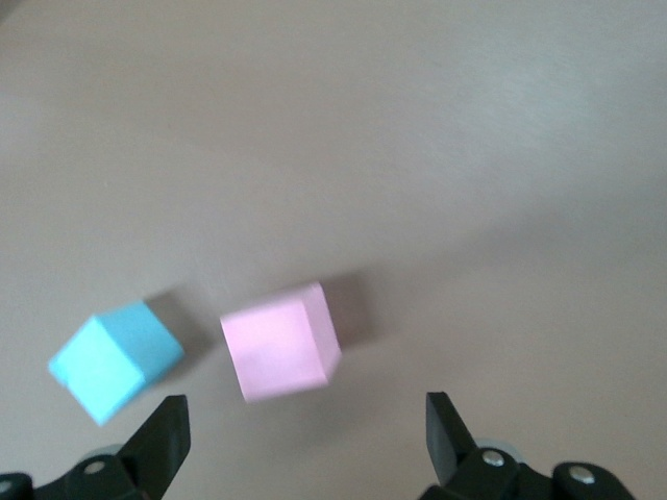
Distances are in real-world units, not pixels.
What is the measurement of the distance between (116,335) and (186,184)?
0.133 metres

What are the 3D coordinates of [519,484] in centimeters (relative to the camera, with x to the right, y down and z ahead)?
(4.5, 5.7, 9.8)

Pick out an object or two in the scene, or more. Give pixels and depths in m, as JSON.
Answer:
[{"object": "pink block", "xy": [281, 343], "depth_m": 0.271}]

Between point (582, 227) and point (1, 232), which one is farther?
point (1, 232)

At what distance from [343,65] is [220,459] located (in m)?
0.353

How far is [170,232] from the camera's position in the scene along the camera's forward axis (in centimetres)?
34.7

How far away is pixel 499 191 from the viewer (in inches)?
11.69

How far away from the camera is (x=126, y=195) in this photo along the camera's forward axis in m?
0.350

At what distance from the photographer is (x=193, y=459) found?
0.366 metres

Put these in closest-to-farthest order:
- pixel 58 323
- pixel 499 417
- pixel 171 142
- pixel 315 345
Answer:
1. pixel 315 345
2. pixel 499 417
3. pixel 171 142
4. pixel 58 323

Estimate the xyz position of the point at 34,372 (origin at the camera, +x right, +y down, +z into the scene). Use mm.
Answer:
(-291, 117, 386)

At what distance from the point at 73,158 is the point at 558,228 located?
40.6 centimetres

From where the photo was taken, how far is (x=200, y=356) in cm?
35.4

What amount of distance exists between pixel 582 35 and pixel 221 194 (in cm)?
29.1

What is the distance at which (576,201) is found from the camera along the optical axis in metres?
0.288

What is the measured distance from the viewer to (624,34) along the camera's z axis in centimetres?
27.3

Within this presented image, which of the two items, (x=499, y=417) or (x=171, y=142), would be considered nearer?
(x=499, y=417)

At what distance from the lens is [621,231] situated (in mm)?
285
